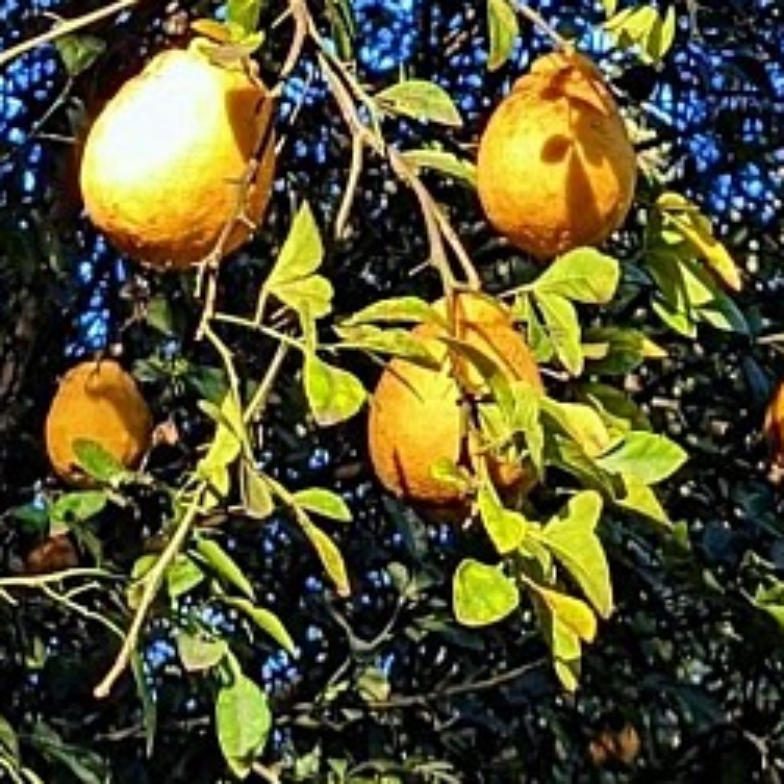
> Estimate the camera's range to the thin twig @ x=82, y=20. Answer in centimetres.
Estimated at 146 cm.
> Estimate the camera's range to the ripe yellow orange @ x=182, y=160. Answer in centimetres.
Estimated at 153 cm.
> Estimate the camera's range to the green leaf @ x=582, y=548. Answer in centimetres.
Estimated at 147 cm.
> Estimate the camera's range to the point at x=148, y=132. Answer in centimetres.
Estimated at 154 cm.
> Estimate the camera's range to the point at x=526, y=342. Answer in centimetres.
Estimated at 151 cm.
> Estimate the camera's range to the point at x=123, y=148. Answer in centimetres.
Estimated at 155 cm.
